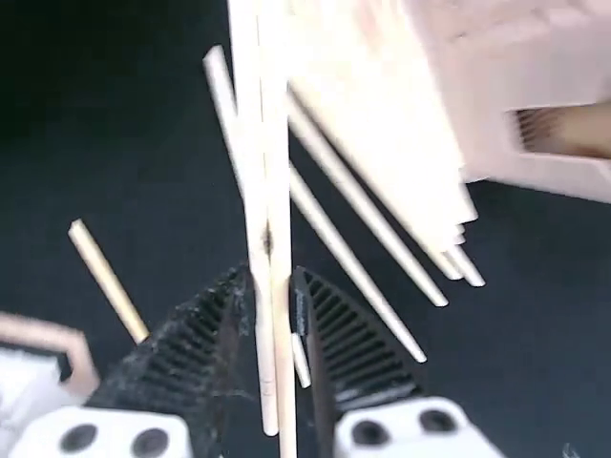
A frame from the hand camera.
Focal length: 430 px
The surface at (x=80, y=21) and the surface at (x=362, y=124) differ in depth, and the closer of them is the surface at (x=80, y=21).
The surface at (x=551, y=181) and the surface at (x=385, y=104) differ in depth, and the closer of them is the surface at (x=551, y=181).
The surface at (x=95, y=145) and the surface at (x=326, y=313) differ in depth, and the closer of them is the surface at (x=326, y=313).
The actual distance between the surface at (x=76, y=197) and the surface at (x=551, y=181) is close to 220 mm.
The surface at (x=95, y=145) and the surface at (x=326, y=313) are 155 mm apart.
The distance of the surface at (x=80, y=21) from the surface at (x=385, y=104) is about 156 mm.
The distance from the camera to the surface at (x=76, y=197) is 211 mm.
